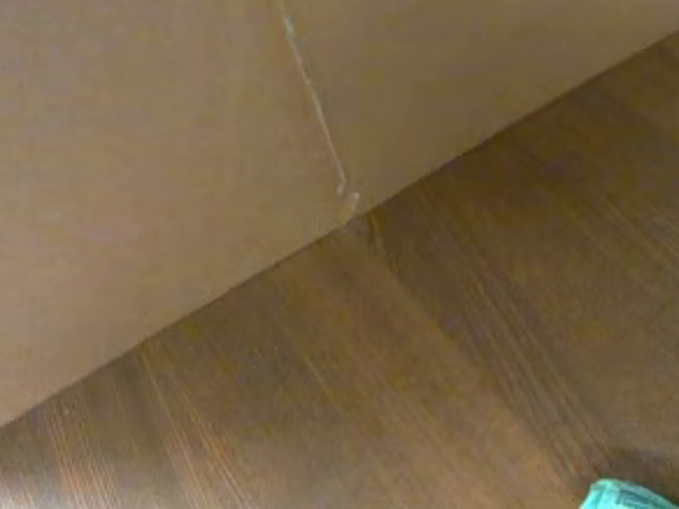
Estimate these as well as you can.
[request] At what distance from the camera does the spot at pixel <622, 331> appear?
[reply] 53 centimetres
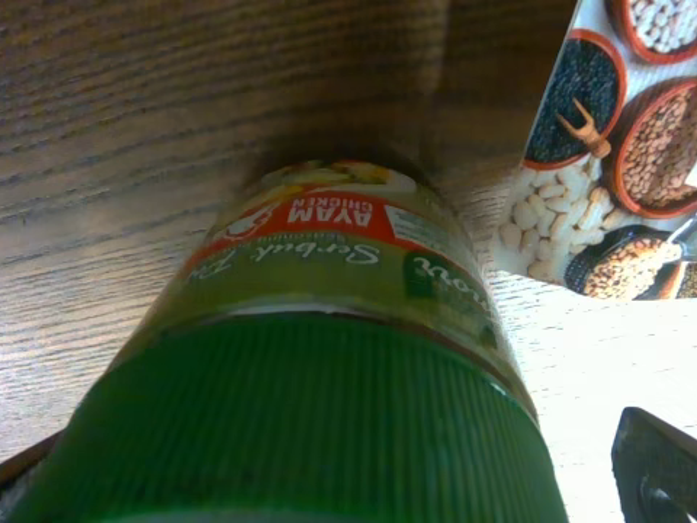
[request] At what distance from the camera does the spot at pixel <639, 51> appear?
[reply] 7 centimetres
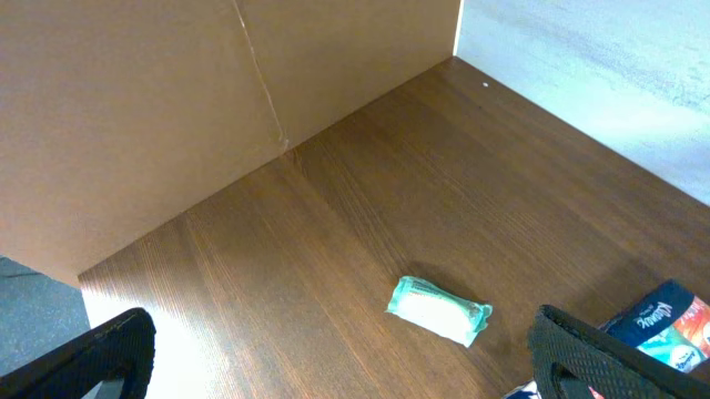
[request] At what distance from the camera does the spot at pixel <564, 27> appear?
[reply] 55 centimetres
